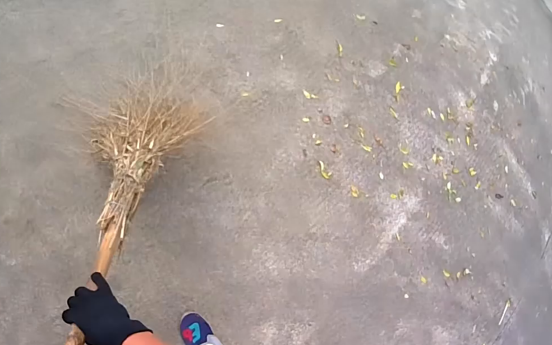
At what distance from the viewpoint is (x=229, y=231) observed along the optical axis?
3.921ft

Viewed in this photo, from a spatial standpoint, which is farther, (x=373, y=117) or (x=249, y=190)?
(x=373, y=117)

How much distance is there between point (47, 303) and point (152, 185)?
0.579 metres

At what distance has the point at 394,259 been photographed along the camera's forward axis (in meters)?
1.336

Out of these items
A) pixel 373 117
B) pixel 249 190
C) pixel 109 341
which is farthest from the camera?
pixel 373 117

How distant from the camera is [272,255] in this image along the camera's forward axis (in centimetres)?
120.8

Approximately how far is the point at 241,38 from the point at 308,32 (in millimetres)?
325

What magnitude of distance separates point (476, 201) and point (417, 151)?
460 mm

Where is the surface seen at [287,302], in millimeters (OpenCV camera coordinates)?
(54, 463, 1190)

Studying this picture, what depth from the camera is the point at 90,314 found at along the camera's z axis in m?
0.445

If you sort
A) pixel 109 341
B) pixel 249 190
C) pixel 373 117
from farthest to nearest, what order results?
1. pixel 373 117
2. pixel 249 190
3. pixel 109 341

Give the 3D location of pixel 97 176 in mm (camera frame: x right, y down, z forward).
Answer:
(-628, 0, 1117)

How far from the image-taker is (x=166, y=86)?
1209 mm

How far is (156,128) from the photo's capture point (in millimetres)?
985

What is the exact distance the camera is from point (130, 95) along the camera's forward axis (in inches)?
46.17

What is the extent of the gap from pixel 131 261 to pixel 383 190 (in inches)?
40.64

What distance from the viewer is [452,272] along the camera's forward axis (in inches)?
55.49

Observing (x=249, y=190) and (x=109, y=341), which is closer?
(x=109, y=341)

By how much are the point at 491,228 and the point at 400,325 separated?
2.504ft

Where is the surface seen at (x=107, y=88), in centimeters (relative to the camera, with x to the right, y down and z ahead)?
(-62.9, -35.0, 120.2)

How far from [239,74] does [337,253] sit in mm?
786

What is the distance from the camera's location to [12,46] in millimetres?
1199

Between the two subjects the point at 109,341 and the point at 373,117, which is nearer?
the point at 109,341
